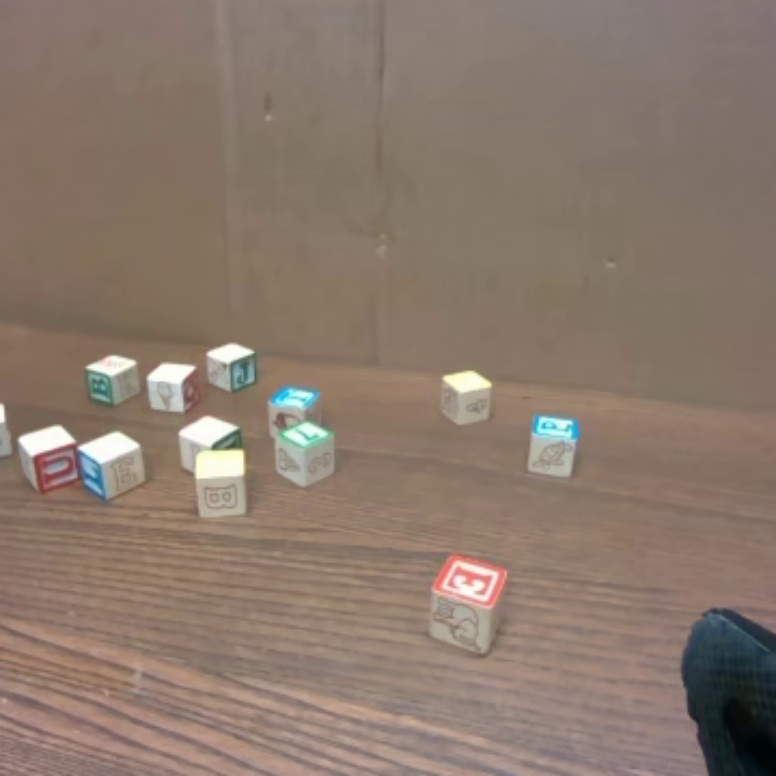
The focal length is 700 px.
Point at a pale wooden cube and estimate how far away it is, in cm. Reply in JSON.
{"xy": [470, 583], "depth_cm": 33.5}
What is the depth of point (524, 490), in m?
0.464
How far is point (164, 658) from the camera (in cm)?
33.3
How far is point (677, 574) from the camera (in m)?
0.387
